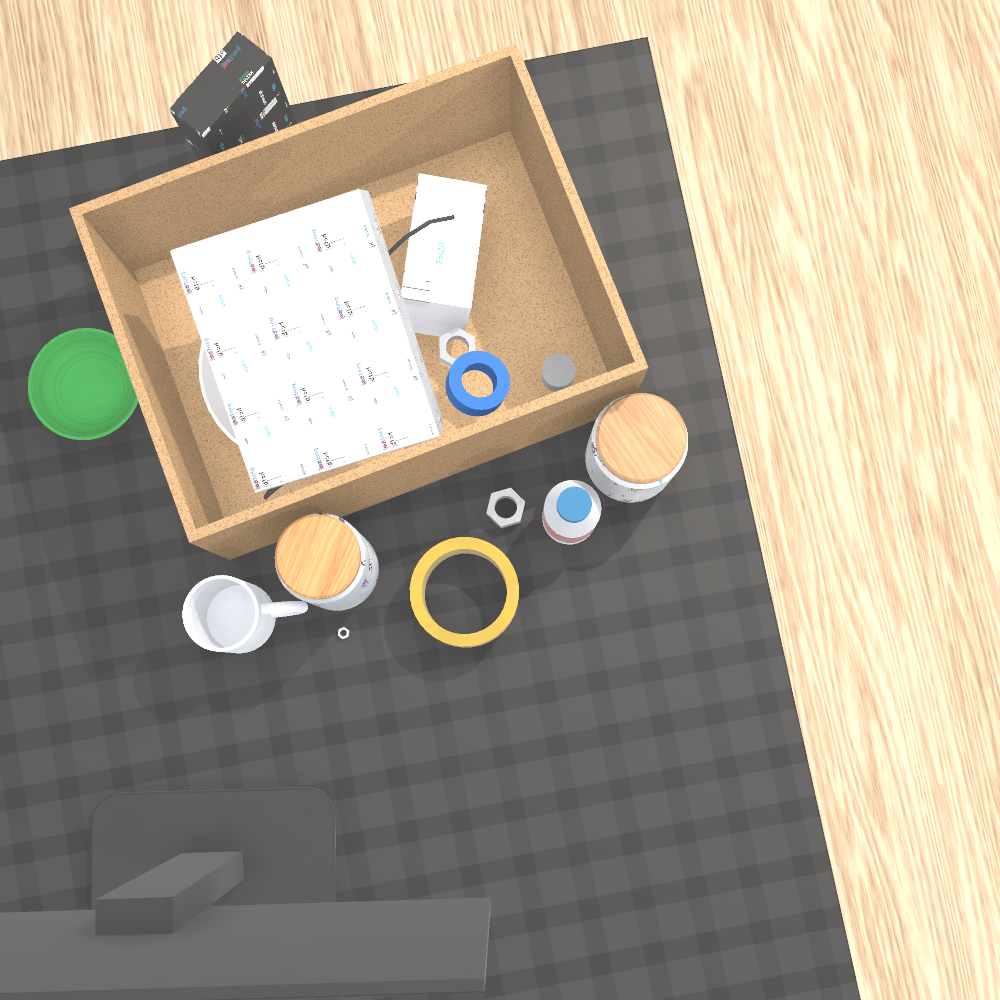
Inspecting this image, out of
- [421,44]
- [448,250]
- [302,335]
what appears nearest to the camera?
[302,335]

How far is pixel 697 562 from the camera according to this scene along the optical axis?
1320 millimetres

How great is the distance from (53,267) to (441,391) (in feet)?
1.28

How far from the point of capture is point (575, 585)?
1.32 metres

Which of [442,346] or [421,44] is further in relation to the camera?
[421,44]

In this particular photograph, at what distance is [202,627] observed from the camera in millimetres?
1285

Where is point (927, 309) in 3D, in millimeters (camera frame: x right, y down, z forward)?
(680, -303, 2270)

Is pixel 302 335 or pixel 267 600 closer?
pixel 302 335

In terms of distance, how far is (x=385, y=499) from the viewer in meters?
1.32

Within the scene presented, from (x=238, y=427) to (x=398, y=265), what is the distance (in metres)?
0.28

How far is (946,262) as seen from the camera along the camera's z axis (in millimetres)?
2280

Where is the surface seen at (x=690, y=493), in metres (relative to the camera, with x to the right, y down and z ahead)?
(0.177, -0.006, 1.328)

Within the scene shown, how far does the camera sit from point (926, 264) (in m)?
2.28

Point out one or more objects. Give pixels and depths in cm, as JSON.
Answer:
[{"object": "bowl", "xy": [81, 385], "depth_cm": 134.0}, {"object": "jar", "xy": [636, 447], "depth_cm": 121.3}]

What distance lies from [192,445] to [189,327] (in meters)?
0.12

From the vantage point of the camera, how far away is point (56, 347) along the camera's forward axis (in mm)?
1327

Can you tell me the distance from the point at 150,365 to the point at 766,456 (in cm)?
123.6

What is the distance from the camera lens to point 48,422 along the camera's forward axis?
51.73 inches
